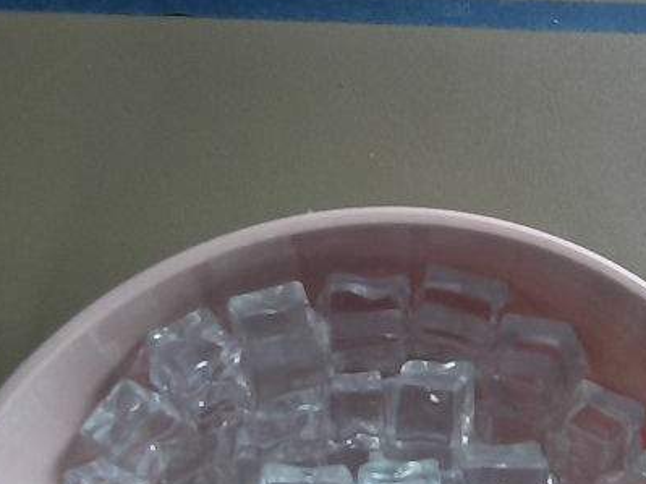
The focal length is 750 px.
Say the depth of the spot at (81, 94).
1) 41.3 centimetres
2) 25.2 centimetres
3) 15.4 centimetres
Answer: 2
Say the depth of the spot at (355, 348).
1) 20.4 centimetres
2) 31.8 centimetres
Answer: 1
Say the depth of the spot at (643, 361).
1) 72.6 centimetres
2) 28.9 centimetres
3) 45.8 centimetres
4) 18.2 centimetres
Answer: 4
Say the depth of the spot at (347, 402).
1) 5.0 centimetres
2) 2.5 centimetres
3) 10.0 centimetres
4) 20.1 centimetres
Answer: 4
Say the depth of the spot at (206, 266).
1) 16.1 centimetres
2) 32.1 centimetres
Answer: 1
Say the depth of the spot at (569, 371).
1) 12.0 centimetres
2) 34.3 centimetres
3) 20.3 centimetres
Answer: 3
